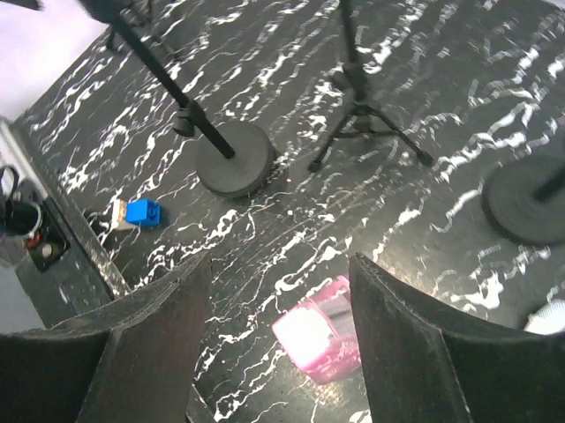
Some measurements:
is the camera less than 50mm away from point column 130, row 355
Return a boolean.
False
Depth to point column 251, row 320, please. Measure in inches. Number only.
18.2
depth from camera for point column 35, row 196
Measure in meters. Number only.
0.651
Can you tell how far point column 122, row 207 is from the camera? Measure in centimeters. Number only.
53.6
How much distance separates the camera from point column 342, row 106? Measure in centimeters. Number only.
50.9
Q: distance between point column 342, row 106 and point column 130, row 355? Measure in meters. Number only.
0.493
